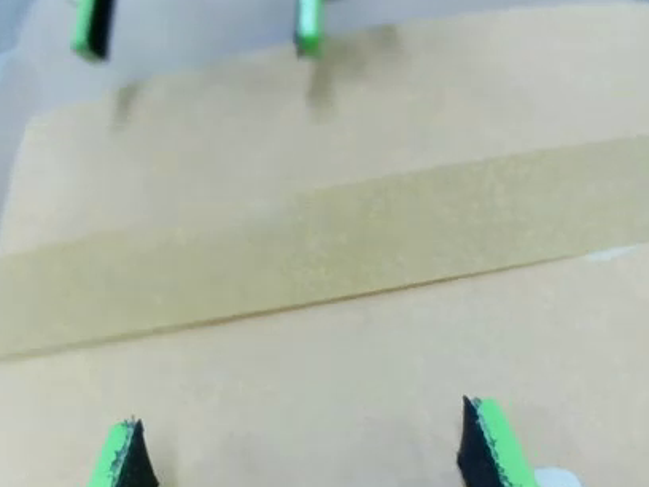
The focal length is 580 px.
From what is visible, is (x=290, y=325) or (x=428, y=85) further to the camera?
(x=428, y=85)

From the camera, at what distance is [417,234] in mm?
194

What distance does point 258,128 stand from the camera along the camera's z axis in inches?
9.24

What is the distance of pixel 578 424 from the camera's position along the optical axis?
0.149 meters

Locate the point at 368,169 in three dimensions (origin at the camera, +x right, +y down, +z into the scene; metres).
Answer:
(0.016, -0.028, 0.214)

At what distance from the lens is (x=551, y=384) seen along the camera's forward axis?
15.7 centimetres

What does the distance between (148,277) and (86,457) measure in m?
0.067

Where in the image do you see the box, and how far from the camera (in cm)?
[376,263], 18.9 cm

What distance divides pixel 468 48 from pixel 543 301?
0.133m

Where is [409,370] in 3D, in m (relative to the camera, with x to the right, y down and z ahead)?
(0.025, 0.037, 0.166)

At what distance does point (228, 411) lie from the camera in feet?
0.541

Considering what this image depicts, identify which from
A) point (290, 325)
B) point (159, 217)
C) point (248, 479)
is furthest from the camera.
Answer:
point (159, 217)

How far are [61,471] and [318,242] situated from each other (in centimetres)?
11.4

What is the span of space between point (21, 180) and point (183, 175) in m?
0.083

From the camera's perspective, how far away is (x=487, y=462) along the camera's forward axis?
112mm

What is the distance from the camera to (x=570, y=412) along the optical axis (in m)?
0.151

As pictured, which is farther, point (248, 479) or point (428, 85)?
point (428, 85)

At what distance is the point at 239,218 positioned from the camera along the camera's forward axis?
0.208 meters
